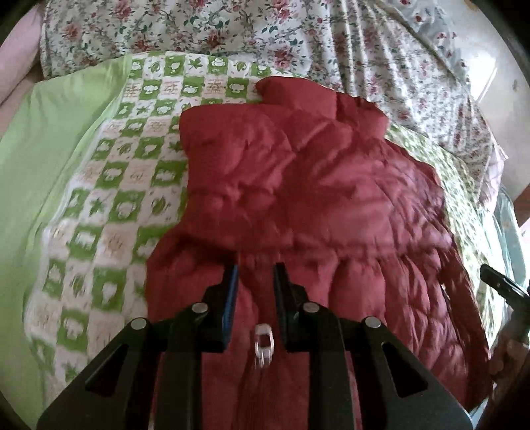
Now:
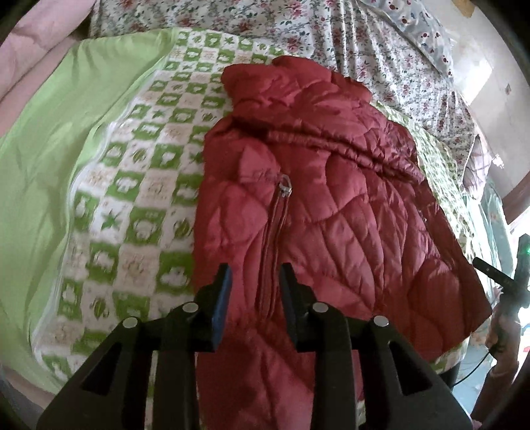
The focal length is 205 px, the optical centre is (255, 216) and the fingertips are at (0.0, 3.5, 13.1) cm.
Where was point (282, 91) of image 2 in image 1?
[261, 166]
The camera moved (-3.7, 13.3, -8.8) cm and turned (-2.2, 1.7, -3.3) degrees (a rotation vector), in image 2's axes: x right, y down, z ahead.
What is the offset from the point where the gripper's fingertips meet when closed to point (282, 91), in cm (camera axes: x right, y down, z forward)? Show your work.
In image 1: (261, 166)
Lens distortion: too large to triangulate
Depth ≈ 25.5 cm
Right of the camera ≈ 3.9 cm
Down from the camera ≈ -18.1 cm
Offset = (right, down, depth) - fingertips = (3.9, -18.1, 25.5) - (0.0, 3.5, 13.1) = (3.9, -21.6, 12.4) cm
If I closed now, would that point be between the fingertips? no
